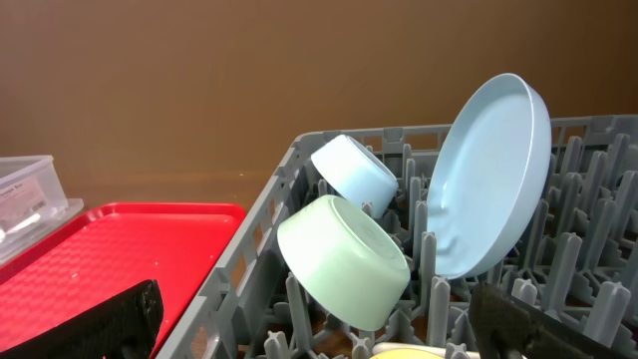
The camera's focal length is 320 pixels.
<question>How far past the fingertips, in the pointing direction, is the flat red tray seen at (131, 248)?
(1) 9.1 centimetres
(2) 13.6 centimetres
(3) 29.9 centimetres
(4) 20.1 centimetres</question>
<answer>3</answer>
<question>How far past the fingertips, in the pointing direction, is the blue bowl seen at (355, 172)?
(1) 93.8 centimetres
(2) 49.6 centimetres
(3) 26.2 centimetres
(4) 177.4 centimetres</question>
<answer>3</answer>
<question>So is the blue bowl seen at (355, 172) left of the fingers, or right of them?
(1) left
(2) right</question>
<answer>2</answer>
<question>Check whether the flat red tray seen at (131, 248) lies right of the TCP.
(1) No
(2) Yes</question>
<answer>1</answer>
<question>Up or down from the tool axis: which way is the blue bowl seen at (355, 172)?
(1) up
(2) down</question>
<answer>2</answer>
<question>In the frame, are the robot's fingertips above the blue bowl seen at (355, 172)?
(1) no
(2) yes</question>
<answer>1</answer>
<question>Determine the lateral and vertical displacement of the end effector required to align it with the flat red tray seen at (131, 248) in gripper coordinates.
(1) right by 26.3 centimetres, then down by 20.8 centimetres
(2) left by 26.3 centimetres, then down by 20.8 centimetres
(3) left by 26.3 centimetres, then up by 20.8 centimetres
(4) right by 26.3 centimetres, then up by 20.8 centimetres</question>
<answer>2</answer>
